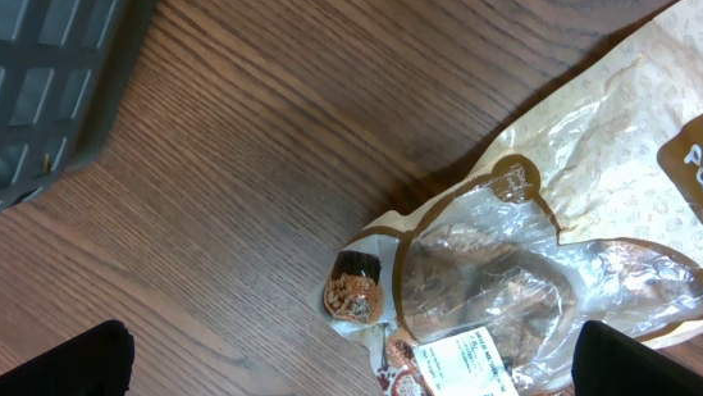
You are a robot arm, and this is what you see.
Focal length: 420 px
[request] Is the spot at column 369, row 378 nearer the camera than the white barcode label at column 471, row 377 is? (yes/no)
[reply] no
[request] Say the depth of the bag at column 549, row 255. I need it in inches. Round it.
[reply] about 8 inches
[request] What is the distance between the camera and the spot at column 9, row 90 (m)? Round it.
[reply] about 0.16 metres
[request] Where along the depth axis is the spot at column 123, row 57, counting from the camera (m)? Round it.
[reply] about 0.22 metres
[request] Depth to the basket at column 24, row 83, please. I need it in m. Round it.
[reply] about 0.16 metres
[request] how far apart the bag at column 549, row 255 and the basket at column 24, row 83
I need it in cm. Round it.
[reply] about 24 centimetres
